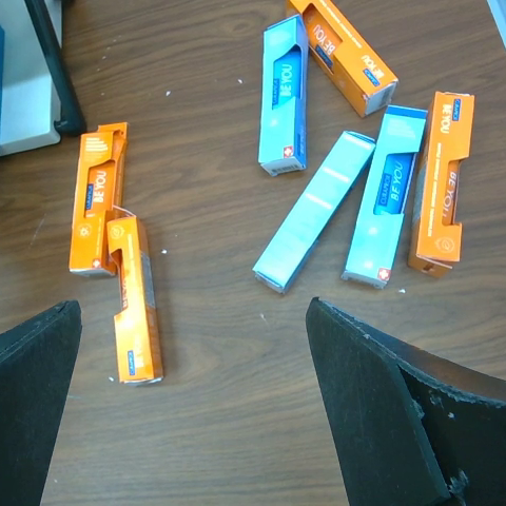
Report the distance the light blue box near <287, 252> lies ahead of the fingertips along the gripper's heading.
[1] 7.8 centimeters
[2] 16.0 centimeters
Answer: 2
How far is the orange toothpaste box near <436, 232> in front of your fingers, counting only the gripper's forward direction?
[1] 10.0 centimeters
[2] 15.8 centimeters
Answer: 2
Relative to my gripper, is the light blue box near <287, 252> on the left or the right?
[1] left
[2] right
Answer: 2
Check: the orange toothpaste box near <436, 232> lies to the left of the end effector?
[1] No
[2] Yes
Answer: 1
